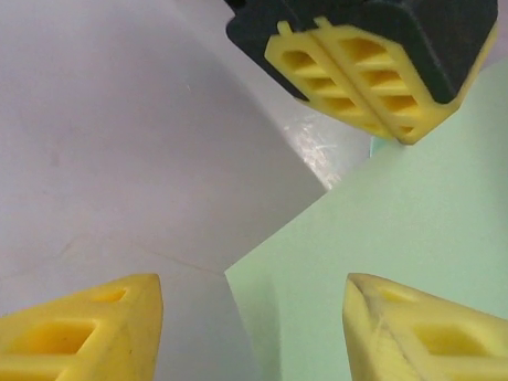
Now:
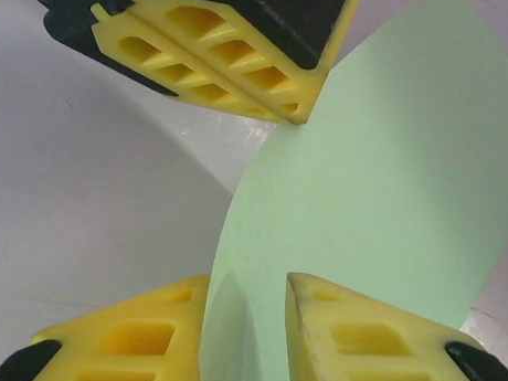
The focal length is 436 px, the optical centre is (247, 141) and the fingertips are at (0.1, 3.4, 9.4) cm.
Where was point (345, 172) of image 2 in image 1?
[436, 192]
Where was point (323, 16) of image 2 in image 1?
[465, 60]
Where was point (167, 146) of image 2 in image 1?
[271, 137]
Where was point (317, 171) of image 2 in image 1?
[413, 186]
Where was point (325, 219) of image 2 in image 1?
[413, 230]
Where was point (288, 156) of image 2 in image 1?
[389, 170]
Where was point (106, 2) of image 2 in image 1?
[295, 22]
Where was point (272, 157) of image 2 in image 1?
[373, 168]
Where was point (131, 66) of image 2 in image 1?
[283, 72]
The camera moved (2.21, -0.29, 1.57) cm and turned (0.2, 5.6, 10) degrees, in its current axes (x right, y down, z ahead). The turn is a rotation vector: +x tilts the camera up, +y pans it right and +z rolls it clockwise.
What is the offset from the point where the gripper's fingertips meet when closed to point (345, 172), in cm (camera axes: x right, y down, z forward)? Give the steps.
Match in image 1: (436, 192)
Lens distortion: small
With the camera's turn undone = (436, 192) rotated by (-0.2, -5.6, -10) degrees = (393, 163)
Parallax in x = 393 − 345 = 48 px
Pixels from centre = 393 − 247 = 146 px
Depth = (focal length × move right − pixels from centre × move ahead) ÷ parallax = (436 × 2.21 − 146 × 1.57) ÷ 48 = (963.56 − 229.22) ÷ 48 = 734.34 ÷ 48 = 15.3 cm
Right of the camera = (x − centre x) × depth ÷ focal length = (345 − 247) × 15.3 ÷ 436 = 3.4 cm
Down from the camera = (y − centre y) × depth ÷ focal length = (172 − 141) × 15.3 ÷ 436 = 1.1 cm
From the fingertips = (right, down, depth) − fingertips = (3.4, 1.1, 15.3) − (0.1, 3.4, 9.4) = (3.3, -2.3, 5.9) cm
Between the fingers? no
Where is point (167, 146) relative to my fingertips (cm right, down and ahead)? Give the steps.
Match in image 1: (271, 137)
Lens distortion: small
With the camera's turn undone = (271, 137) rotated by (-0.2, -5.6, -10) degrees = (228, 138)
Parallax in x = 228 − 167 = 61 px
Pixels from centre = 228 − 247 = -19 px
Depth = (focal length × move right − pixels from centre × move ahead) ÷ parallax = (436 × 2.21 − (-19) × 1.57) ÷ 61 = (963.56 − (-29.83)) ÷ 61 = 993.39 ÷ 61 = 16.3 cm
Right of the camera = (x − centre x) × depth ÷ focal length = (167 − 247) × 16.3 ÷ 436 = -3.0 cm
Down from the camera = (y − centre y) × depth ÷ focal length = (146 − 141) × 16.3 ÷ 436 = 0.2 cm
From the fingertips = (right, down, depth) − fingertips = (-3.0, 0.2, 16.3) − (0.1, 3.4, 9.4) = (-3.1, -3.2, 6.9) cm
Between the fingers? no
